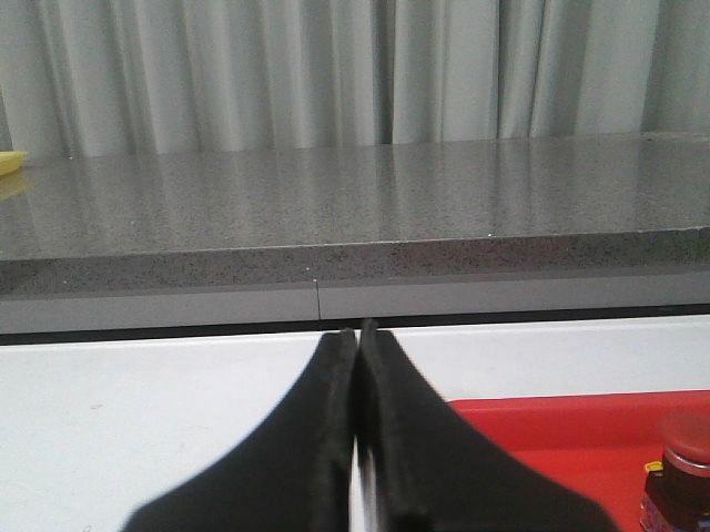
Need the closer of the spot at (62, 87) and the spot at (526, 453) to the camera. The spot at (526, 453).
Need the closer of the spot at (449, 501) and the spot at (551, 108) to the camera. The spot at (449, 501).
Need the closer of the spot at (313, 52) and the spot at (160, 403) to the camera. The spot at (160, 403).
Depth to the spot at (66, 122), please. About 1156 mm.
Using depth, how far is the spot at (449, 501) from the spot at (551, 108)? About 1152 mm.
